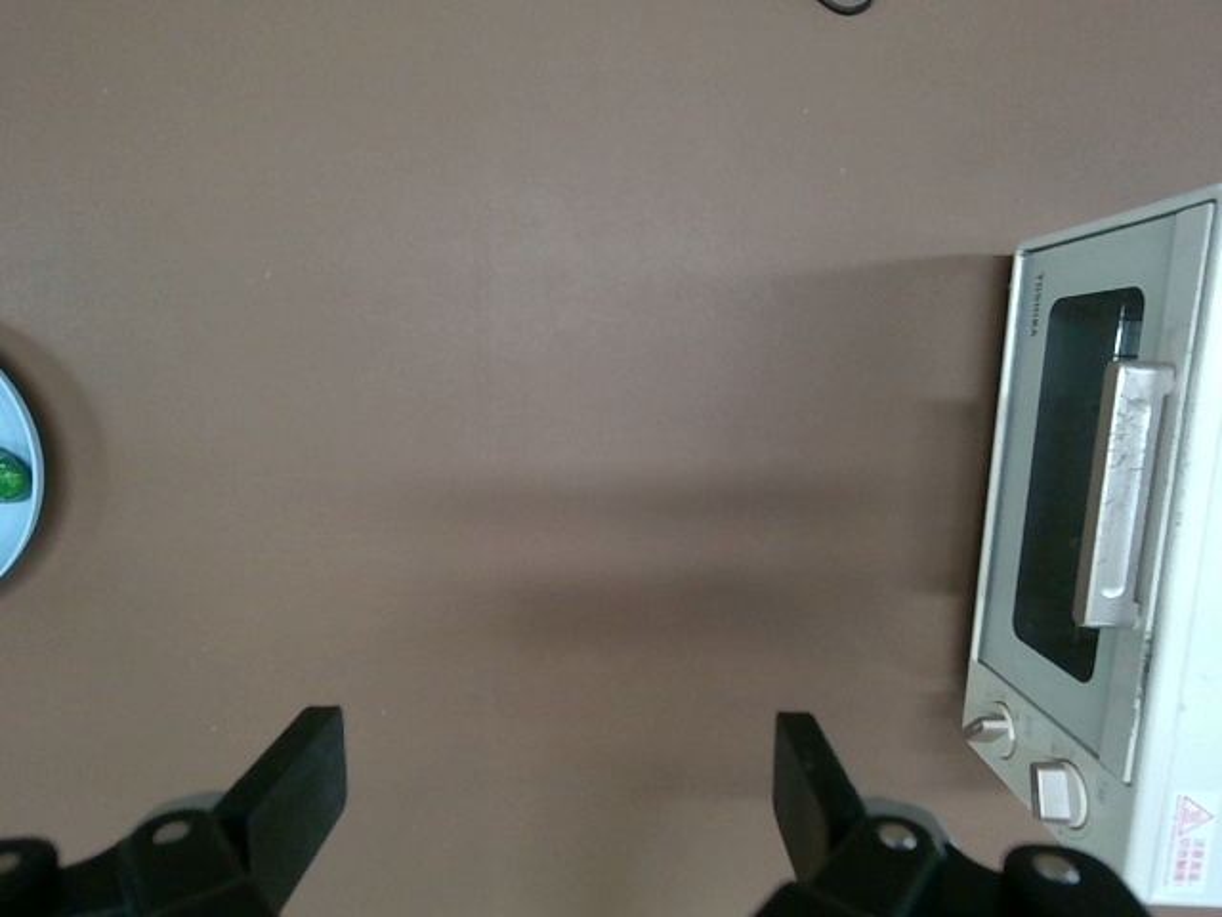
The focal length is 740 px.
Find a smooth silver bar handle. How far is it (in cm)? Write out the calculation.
Pixel: (1129, 491)
Endpoints: (1096, 627), (1141, 363)
Apparent span = √((1141 − 1096)² + (627 − 363)²) = 268 px
Physical span ≈ 13.4 cm
Distance from the camera = focal length × physical span ÷ apparent span = 740 × 13.4 ÷ 268 = 37.0 cm
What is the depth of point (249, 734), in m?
0.571
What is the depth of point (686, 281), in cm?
53.4
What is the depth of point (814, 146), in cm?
52.3
